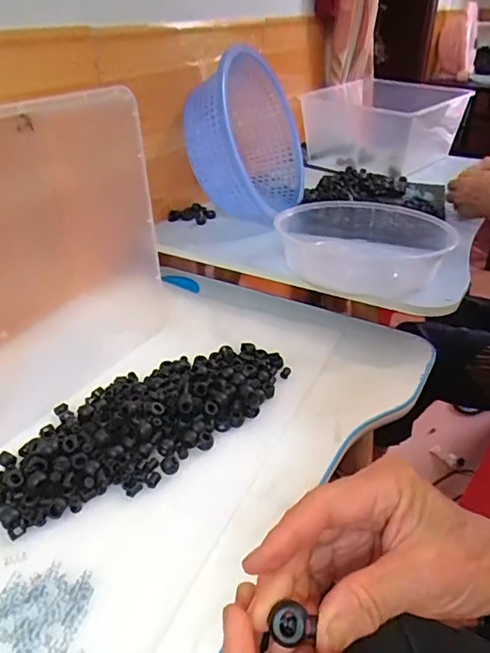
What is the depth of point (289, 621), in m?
0.222
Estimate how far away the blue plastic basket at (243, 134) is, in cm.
90.5
